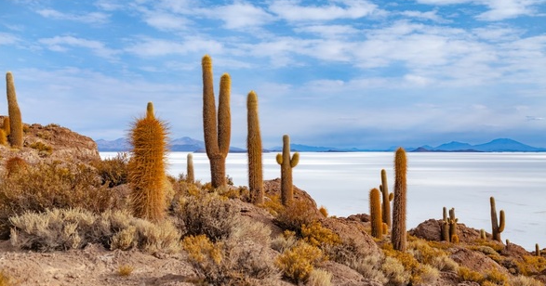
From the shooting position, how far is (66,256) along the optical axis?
7.65 metres

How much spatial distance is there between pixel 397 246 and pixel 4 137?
70.9ft

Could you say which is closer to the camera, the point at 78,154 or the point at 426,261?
the point at 426,261

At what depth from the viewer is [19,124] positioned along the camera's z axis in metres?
27.8

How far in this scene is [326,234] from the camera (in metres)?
12.5

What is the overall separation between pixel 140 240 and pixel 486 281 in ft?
31.7

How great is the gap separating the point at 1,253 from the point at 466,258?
1461 cm

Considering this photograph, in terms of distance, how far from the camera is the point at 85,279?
22.9 ft

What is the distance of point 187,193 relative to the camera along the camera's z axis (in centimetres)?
1593

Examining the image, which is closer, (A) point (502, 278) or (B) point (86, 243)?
(B) point (86, 243)

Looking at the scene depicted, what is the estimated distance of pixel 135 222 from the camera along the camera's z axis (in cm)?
879

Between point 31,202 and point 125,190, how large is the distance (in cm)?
390

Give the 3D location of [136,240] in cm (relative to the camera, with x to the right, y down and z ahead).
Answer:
(-234, 167, 836)

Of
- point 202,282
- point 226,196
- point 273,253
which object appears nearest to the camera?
point 202,282

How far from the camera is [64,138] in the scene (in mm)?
33729

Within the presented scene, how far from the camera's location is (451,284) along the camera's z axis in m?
12.7

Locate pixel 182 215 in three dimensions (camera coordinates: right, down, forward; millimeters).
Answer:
(-1907, 1544, 10301)

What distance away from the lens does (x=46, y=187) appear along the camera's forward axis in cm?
941

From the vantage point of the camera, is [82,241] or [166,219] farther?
[166,219]

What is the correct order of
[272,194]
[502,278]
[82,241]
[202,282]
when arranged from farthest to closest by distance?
[272,194] → [502,278] → [82,241] → [202,282]

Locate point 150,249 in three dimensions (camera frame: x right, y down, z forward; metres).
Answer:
(-2.07, 1.80, 8.23)

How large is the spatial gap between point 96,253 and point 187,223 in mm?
2358

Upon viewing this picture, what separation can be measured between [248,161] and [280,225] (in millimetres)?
6419
